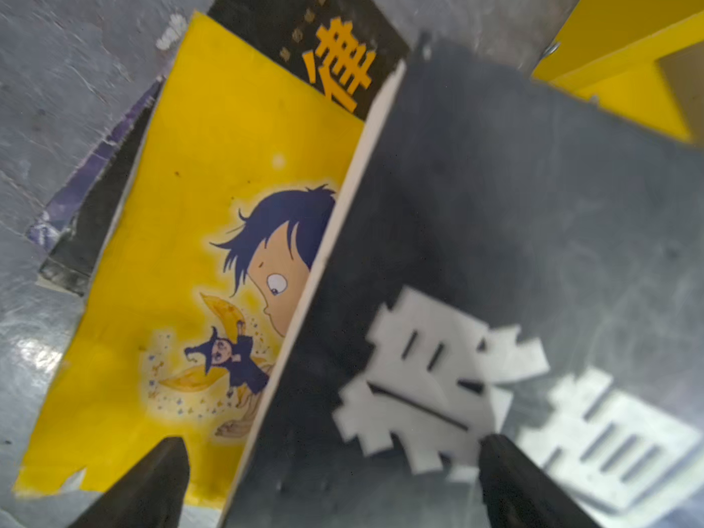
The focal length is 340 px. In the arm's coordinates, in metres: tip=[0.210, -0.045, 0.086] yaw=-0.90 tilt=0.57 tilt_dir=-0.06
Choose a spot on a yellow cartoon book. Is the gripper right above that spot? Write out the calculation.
Yellow cartoon book: pixel (249, 143)
Spot straight below the gripper: (323, 460)
Error right in the image ≈ -0.013 m
Error up in the image ≈ 0.086 m
Image right, in the arm's axes = (cos(yaw), sin(yaw)) = (cos(-0.90), sin(-0.90)) = (0.622, -0.783)
Image up, in the arm's axes = (-sin(yaw), cos(yaw)) = (0.783, 0.622)
Move = error right × image right + error up × image up = -0.013 × (0.622, -0.783) + 0.086 × (0.783, 0.622) = (0.059, 0.064) m
Goal = tip + move = (0.210, -0.045) + (0.059, 0.064) = (0.269, 0.019) m
Distance to move = √(0.059² + 0.064²) = 0.087 m
Lined up (within 0.02 m)? 0.087 ≥ 0.02, so no
